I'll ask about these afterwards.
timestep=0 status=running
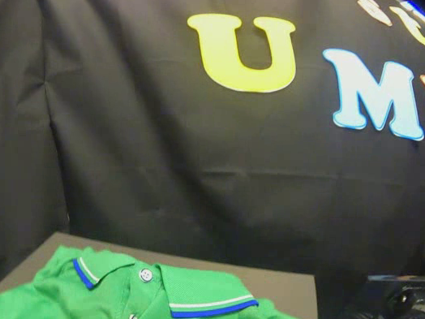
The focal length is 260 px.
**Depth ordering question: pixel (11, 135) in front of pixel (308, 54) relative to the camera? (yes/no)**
yes

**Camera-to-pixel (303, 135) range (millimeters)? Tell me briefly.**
Estimated at 767 mm.

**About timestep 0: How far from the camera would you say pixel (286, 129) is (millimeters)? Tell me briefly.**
767 mm from the camera.

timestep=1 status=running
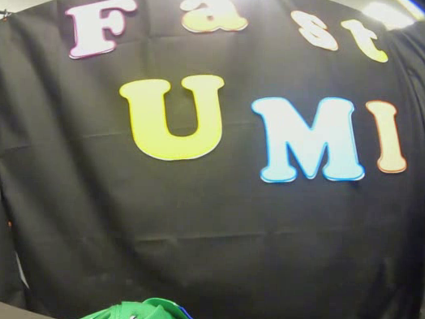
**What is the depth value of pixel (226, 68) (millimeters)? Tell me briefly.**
Maybe 810 mm.

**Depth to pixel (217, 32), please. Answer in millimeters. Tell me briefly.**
Depth: 812 mm.

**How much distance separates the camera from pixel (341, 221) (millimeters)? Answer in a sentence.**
I'd estimate 804 mm.

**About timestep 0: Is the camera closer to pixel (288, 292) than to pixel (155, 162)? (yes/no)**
yes

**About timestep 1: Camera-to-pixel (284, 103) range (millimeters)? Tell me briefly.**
Estimated at 807 mm.

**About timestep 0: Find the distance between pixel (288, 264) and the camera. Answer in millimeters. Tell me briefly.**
Close to 860 mm.

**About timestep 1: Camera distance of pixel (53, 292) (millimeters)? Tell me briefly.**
690 mm.

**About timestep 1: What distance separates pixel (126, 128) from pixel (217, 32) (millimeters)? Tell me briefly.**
510 mm

